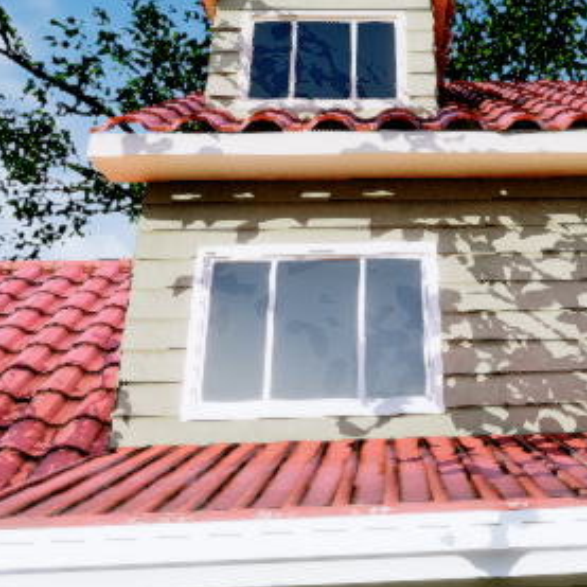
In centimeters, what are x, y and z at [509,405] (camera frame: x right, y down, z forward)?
(170, 87, 523)

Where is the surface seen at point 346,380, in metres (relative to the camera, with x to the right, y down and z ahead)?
(0.45, 0.66, 5.51)

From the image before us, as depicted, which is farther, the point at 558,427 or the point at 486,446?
the point at 558,427

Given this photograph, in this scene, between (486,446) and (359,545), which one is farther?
(486,446)

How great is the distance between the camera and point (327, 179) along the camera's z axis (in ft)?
19.5

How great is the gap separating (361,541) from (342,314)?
260cm

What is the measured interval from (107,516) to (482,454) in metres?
2.28

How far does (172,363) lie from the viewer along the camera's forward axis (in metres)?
5.70

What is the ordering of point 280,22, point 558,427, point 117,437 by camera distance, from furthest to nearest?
1. point 280,22
2. point 117,437
3. point 558,427

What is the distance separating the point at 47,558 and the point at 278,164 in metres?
3.31

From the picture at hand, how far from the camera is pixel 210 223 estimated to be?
235 inches

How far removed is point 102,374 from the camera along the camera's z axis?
25.1 feet

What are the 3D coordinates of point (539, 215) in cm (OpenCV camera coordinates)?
(214, -68, 558)

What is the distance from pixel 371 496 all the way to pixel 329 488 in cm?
32

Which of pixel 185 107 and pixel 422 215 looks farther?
pixel 185 107

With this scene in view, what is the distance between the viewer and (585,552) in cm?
313

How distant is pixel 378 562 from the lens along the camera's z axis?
3263 mm

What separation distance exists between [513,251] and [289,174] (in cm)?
204

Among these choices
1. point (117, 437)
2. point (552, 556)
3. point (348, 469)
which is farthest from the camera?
point (117, 437)

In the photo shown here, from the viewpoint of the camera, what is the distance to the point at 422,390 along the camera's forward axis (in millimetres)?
5406

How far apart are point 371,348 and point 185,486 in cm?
203

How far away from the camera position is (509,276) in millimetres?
5478

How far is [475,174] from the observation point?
5702 mm
